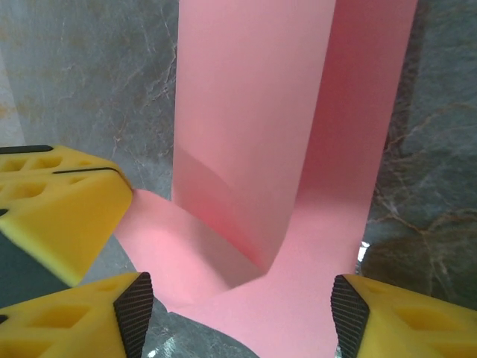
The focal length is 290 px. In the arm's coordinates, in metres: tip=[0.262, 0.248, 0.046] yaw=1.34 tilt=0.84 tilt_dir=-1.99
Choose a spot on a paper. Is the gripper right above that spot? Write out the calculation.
Paper: pixel (254, 112)
Spot straight below the gripper: (298, 251)
Error right in the picture ≈ -0.024 m
Error up in the picture ≈ 0.051 m
Picture right, in the arm's axes = (cos(yaw), sin(yaw)) = (cos(1.34), sin(1.34)) = (0.229, 0.973)
Picture up, in the arm's axes = (-sin(yaw), cos(yaw)) = (-0.973, 0.229)
Move = error right × picture right + error up × picture up = -0.024 × (0.229, 0.973) + 0.051 × (-0.973, 0.229) = (-0.055, -0.012) m
Goal = tip + move = (0.262, 0.248) + (-0.055, -0.012) = (0.207, 0.236) m
Length of the move = √((-0.055)² + (-0.012)²) = 0.056 m
Lined up (within 0.02 m)? 0.056 ≥ 0.02, so no
